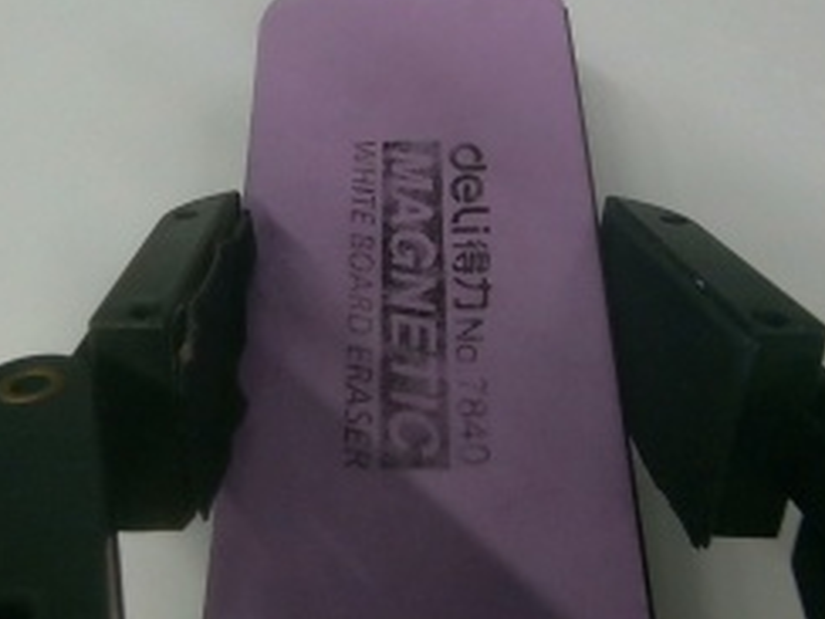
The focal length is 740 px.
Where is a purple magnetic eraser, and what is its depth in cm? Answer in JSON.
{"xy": [424, 505], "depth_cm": 7.7}
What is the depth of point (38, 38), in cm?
16.7
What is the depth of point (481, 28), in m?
0.101
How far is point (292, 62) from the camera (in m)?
0.102
